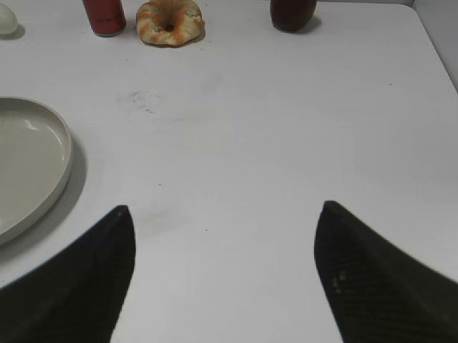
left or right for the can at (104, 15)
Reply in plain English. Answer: That's left.
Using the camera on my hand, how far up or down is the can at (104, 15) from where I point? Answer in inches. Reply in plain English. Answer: About 2.1 inches up.
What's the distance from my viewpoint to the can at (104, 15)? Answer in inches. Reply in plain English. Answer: Estimated at 18.4 inches.
